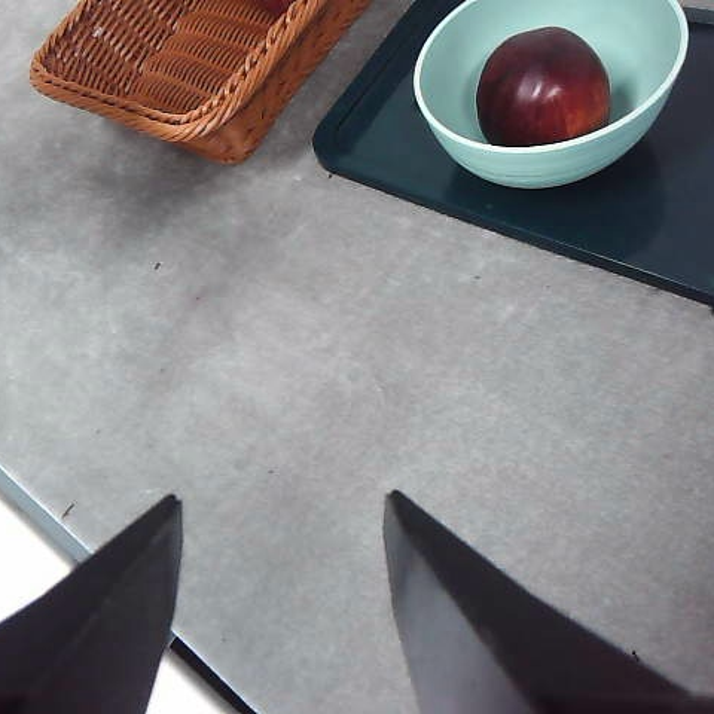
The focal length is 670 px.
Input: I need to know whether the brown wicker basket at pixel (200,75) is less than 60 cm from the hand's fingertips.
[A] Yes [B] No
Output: A
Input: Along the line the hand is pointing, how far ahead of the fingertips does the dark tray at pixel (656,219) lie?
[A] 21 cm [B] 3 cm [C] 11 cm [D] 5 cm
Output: A
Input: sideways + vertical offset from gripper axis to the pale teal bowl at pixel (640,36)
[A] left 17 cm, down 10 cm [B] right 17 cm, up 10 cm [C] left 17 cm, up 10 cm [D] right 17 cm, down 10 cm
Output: B
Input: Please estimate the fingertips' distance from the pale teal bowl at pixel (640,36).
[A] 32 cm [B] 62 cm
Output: A
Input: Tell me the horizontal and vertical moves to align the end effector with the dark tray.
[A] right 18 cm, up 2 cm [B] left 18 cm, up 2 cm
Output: A
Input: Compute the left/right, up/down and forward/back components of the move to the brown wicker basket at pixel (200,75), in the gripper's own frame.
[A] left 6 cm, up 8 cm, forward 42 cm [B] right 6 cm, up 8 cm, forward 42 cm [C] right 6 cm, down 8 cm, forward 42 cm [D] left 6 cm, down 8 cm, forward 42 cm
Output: A
